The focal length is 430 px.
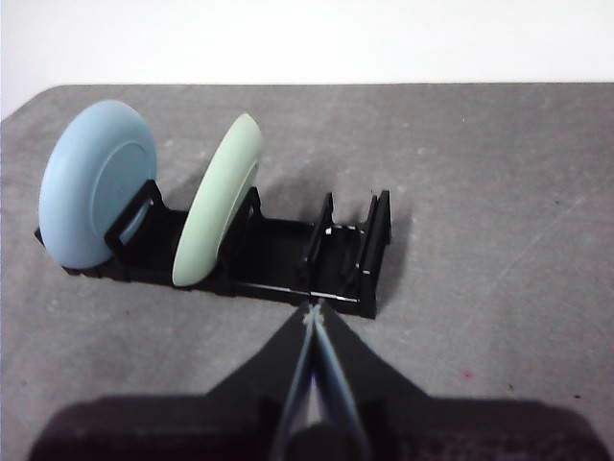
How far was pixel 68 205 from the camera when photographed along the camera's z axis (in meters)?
0.426

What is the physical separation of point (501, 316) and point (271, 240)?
0.277 m

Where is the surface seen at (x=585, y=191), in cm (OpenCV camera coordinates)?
(33.4, -4.6, 53.6)

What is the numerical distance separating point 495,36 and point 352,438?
0.760 meters

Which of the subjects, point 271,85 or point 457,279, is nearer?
point 457,279

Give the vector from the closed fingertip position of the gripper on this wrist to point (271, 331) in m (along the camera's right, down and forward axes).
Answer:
(-0.047, 0.084, 0.330)

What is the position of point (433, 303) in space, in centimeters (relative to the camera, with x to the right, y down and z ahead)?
(12.6, 8.0, 45.9)

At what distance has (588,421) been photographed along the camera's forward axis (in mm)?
361

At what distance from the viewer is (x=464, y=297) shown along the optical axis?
1.506ft

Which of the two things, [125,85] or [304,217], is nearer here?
[304,217]

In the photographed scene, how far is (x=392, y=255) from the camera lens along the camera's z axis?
511 mm

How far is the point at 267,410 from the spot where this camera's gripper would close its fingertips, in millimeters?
72

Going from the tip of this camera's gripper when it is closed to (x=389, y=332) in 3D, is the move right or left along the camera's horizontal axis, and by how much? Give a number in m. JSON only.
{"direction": "right", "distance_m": 0.076}

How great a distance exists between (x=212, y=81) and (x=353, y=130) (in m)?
0.358

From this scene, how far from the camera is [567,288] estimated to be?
44.8 centimetres

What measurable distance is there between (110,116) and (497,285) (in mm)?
445

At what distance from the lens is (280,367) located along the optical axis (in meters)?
0.089

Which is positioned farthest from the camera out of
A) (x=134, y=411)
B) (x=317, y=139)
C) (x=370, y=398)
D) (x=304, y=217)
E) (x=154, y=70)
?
(x=154, y=70)

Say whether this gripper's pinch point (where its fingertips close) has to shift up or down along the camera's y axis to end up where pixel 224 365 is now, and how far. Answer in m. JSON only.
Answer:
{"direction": "down", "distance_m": 0.114}

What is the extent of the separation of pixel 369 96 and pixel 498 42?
0.219 metres

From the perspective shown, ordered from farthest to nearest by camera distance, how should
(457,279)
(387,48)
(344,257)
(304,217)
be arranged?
(387,48)
(304,217)
(344,257)
(457,279)

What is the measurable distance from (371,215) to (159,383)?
276mm

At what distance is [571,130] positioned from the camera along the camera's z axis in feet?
2.036

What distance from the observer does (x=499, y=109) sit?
0.678 metres

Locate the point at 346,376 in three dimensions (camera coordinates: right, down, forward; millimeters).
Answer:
(6, 29, 86)

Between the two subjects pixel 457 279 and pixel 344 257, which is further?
pixel 344 257

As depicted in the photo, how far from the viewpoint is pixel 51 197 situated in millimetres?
415
